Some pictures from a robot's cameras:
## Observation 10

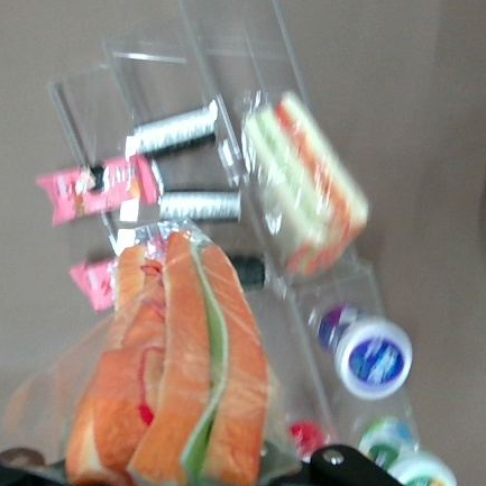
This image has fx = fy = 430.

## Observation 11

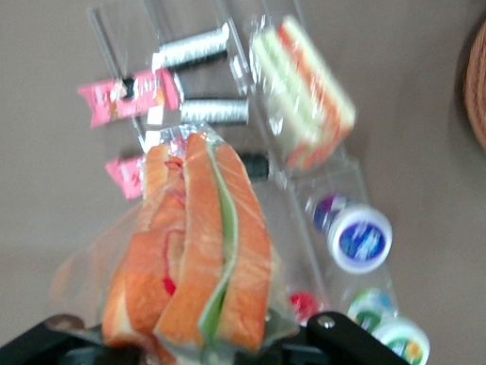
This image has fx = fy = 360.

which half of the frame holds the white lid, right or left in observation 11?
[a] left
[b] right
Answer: [b]
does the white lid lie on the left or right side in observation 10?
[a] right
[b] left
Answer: [a]
